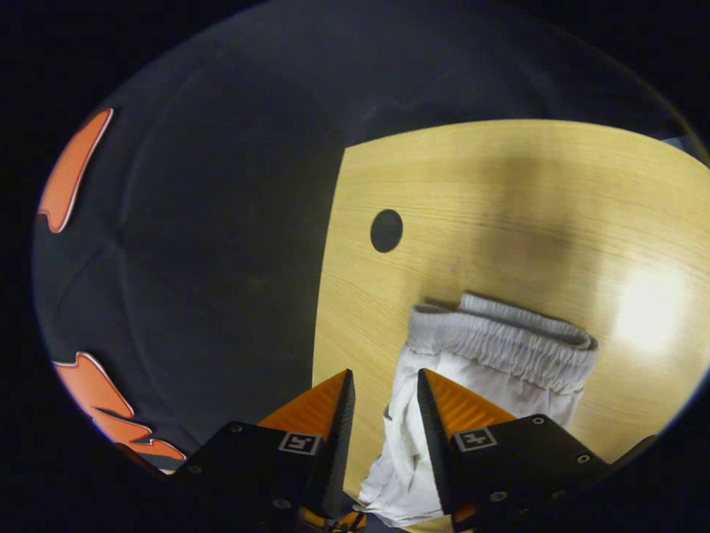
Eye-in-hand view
<question>Is the elastic waist seen at <503, 341> nearer to the camera than the spot at <212, 218>, or the other way round?</question>
<answer>the elastic waist seen at <503, 341></answer>
<question>What depth does the camera see the spot at <557, 189> at?</question>
<answer>13.0cm</answer>
<question>what is distance between the spot at <332, 431> and the elastic waist seen at <503, 341></question>
<answer>14.9cm</answer>
<question>From the camera's point of view, is the spot at <336, 326> or the spot at <228, 193> farther away?</question>
<answer>the spot at <336, 326></answer>
<question>The spot at <332, 431> vs the spot at <547, 291>: is the first one farther from the camera?</question>
<answer>nope</answer>
